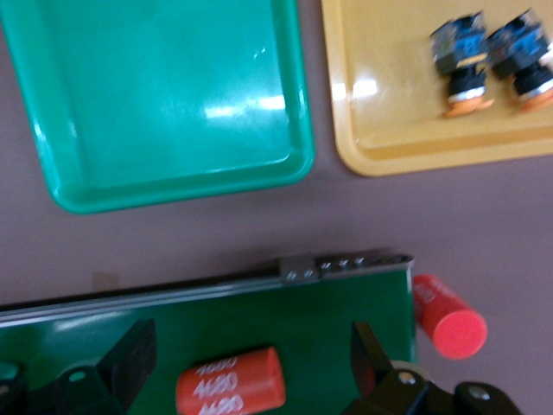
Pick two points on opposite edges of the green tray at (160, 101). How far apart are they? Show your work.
True size ≈ 25.0 cm
Opposite edges: (27, 108), (304, 74)
Apparent size = √((304 - 27)² + (108 - 74)²) = 279 px
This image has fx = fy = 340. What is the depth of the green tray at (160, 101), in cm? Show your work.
Depth = focal length · true size / apparent size = 340 · 25.0 / 279 = 30.5 cm
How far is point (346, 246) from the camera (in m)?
0.348
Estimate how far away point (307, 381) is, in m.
0.300
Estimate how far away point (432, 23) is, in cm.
31.1
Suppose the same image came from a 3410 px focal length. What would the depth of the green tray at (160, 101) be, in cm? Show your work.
Depth = focal length · true size / apparent size = 3410 · 25.0 / 279 = 305.6 cm
